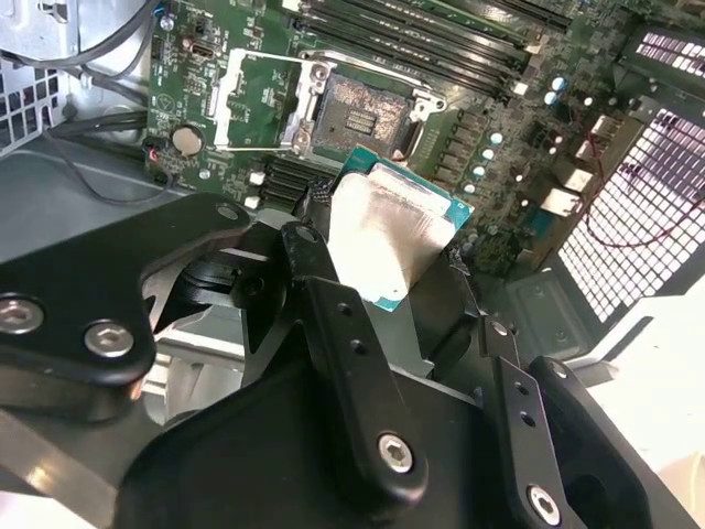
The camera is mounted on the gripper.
point x=650, y=501 vs point x=436, y=74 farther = point x=436, y=74
the bare socket depth from viewpoint (millimeters) = 294
chip in frame = yes
true distance point x=652, y=136 to point x=533, y=337 (millimeters) = 140
